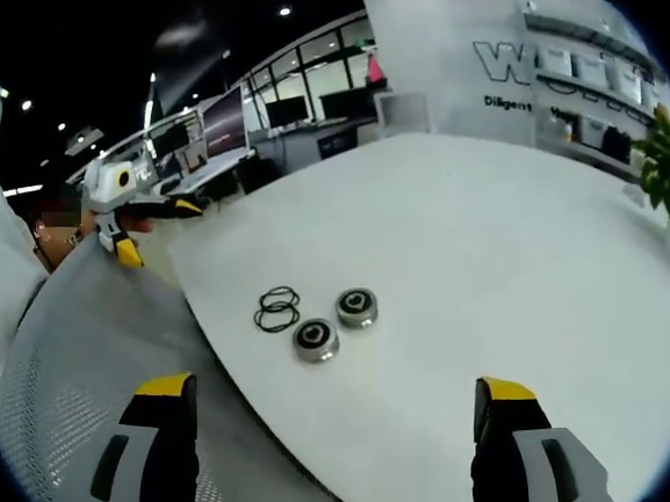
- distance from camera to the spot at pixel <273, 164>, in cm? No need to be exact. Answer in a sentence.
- The range from the camera to the spot at pixel <273, 164> is 260cm.
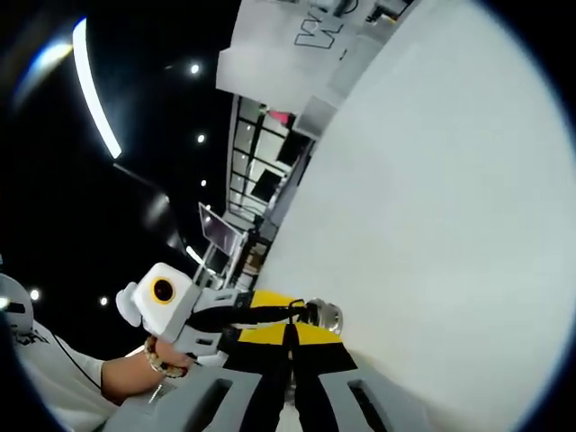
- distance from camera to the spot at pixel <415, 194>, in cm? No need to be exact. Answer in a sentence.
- The range from the camera to the spot at pixel <415, 194> is 11cm.
